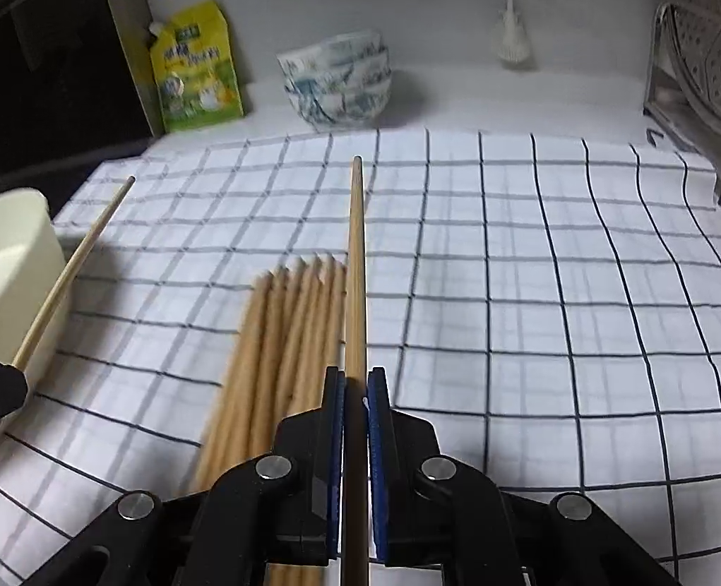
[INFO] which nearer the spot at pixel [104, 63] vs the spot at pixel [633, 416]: the spot at pixel [633, 416]
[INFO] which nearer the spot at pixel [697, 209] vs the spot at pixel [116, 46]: the spot at pixel [697, 209]
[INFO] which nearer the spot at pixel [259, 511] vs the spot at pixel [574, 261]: the spot at pixel [259, 511]
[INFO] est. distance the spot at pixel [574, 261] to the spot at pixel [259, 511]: 262 mm
